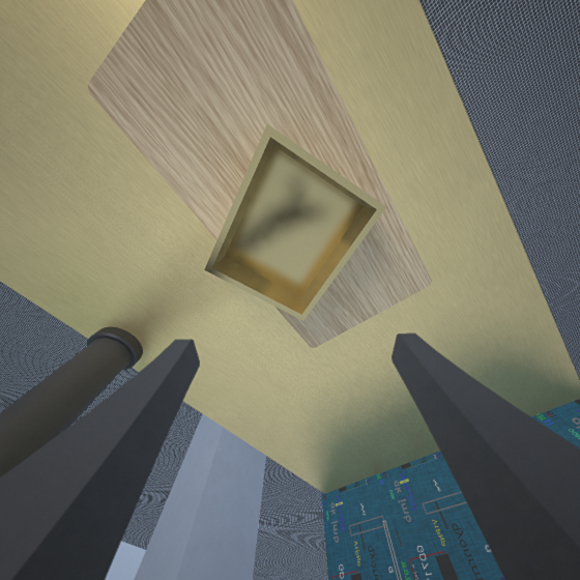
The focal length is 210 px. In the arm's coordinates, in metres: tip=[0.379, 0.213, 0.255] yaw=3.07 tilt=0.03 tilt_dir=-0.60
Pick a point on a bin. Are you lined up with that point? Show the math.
Bin: at (290, 227)
Going straight down, the gripper lands at: (295, 237)
Offset right in the picture ≈ -0.007 m
Offset up in the picture ≈ 0.015 m
Picture right, in the arm's axes = (cos(yaw), sin(yaw)) = (cos(3.07), sin(3.07)) = (-0.997, 0.072)
Picture up, in the arm's axes = (-sin(yaw), cos(yaw)) = (-0.072, -0.997)
Move = offset right × picture right + offset up × picture up = -0.007 × (-0.997, 0.072) + 0.015 × (-0.072, -0.997) = (0.006, -0.015) m
Target = tip + move = (0.379, 0.213) + (0.006, -0.015) = (0.385, 0.198) m
Distance to move = √(0.006² + (-0.015)²) = 0.016 m
Lined up (within 0.02 m)? 0.016 < 0.02, so yes
